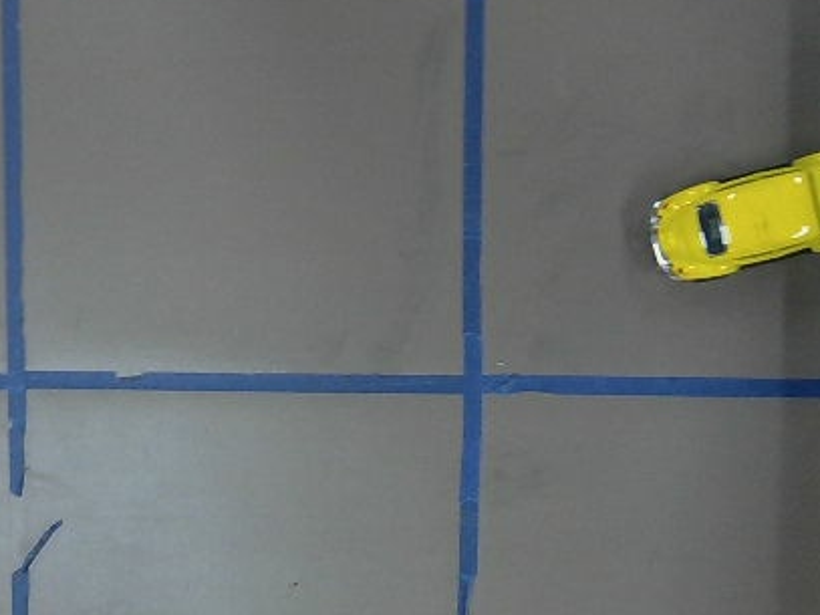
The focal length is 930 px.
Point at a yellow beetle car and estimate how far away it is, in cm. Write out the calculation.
Position in the image: (716, 228)
Edge pixels: (755, 174), (775, 256)
Size in pixels = √((775 − 755)² + (256 − 174)²) = 84 px
True size ≈ 4.1 cm
Distance from the camera = focal length × true size / size in pixels = 930 × 4.1 / 84 = 45.4 cm
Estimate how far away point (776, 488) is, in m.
0.492
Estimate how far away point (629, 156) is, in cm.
48.4
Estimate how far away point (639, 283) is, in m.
0.488
